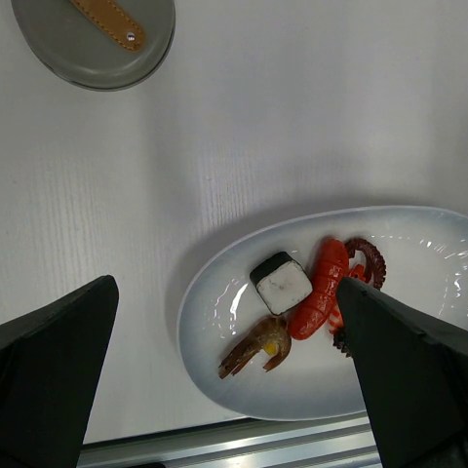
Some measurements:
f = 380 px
* **the round grey lid at pixel (62, 38) distance along gripper axis (centimetres):** 18.5
* **jaw tip to the shrimp at pixel (268, 335) distance (centimetres):** 20.3
* **end effector lateral offset to the round grey lid at pixel (62, 38) (centimetres):** left 11.5
